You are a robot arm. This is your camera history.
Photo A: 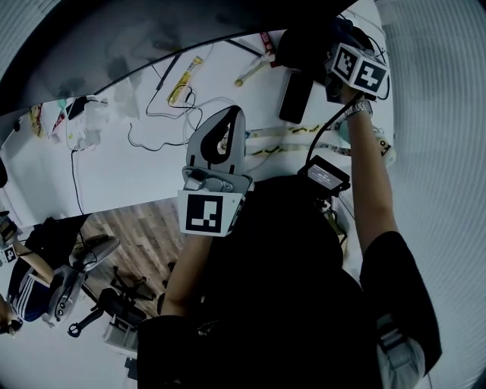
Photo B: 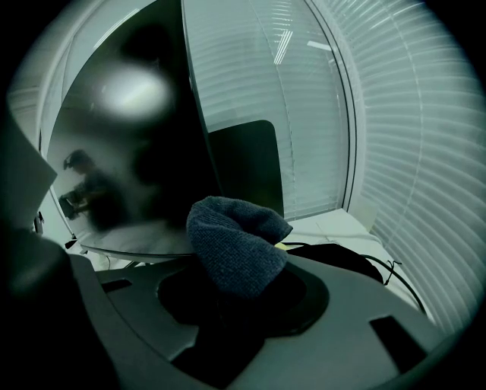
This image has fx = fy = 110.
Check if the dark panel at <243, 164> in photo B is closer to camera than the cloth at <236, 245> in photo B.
No
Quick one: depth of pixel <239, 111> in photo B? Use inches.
9.5 in
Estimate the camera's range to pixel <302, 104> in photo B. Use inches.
8.8 in
